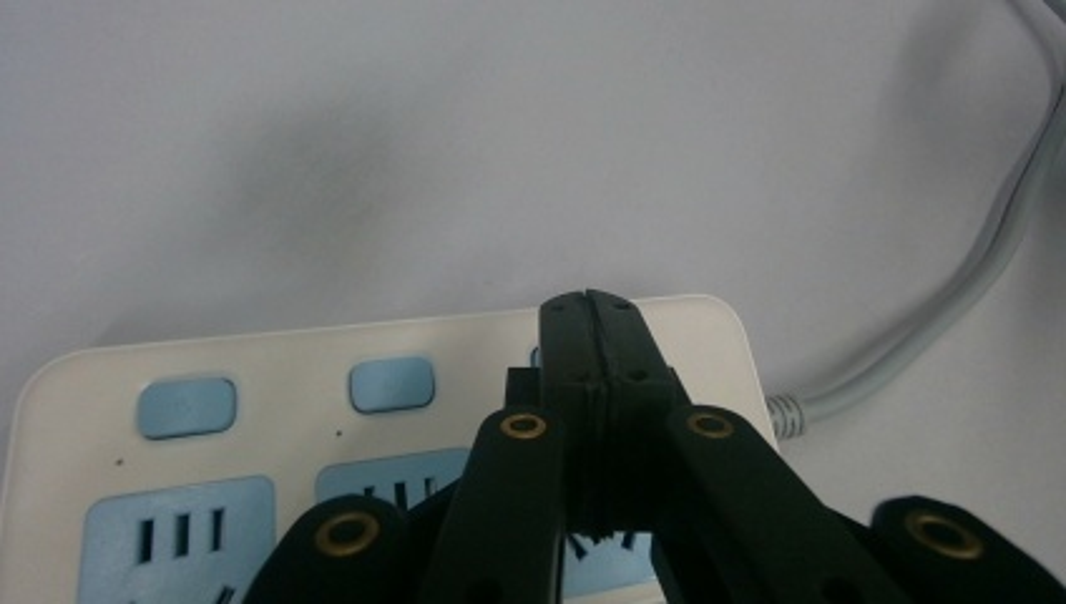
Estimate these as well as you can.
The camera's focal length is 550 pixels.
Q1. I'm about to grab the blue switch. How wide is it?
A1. 1.2 centimetres

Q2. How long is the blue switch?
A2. 1.9 centimetres

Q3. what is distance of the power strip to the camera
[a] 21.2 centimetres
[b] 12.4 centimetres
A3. b

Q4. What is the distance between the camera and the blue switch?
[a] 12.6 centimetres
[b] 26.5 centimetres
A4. a

